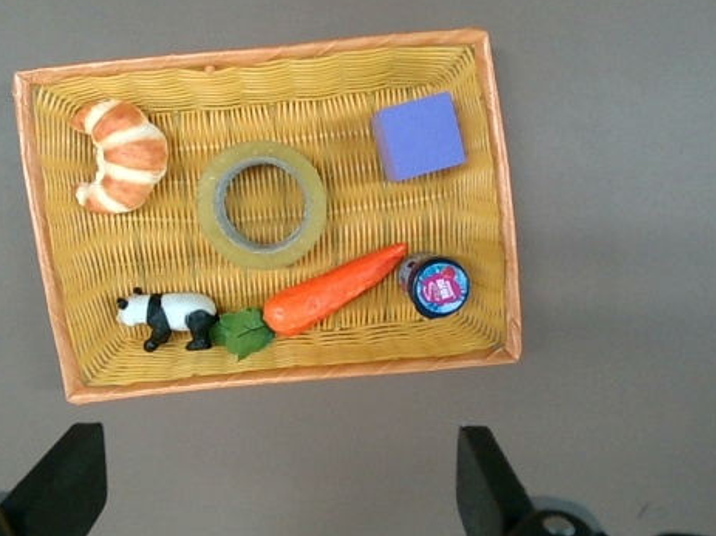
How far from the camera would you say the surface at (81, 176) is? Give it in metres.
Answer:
Estimated at 0.522m.
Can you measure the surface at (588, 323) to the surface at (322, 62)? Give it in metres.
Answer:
It's about 0.354m.
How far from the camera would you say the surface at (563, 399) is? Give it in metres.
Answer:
It's 0.606m away.
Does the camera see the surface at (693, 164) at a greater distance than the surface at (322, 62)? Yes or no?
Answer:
yes
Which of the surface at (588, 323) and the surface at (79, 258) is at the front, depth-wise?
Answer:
Looks like the surface at (79, 258).
